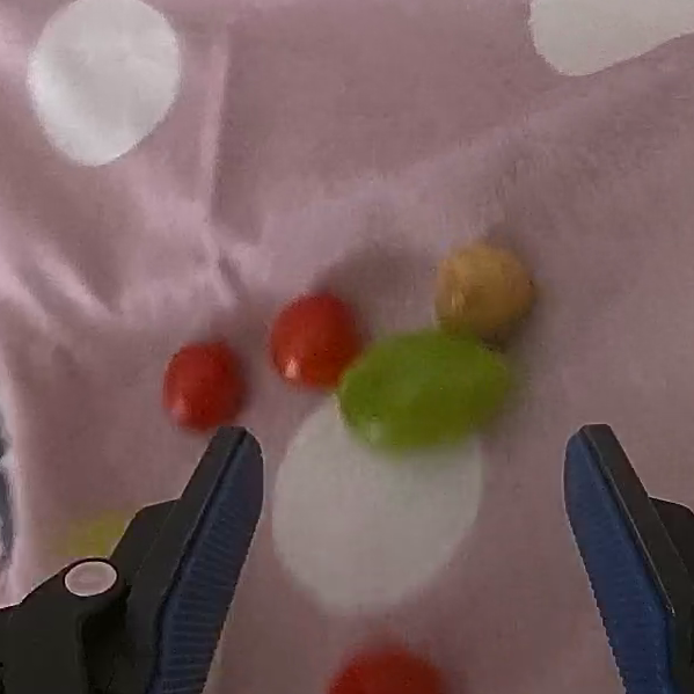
Which direction, right or left, must x grow across the image so that the green mango gets a smaller x than the tomato at <314, 343>?
a) left
b) right
Answer: a
Is it accurate to tell a viewer of this photo that the tomato at <314, 343> sits on the left side of the green mango?
a) yes
b) no
Answer: a
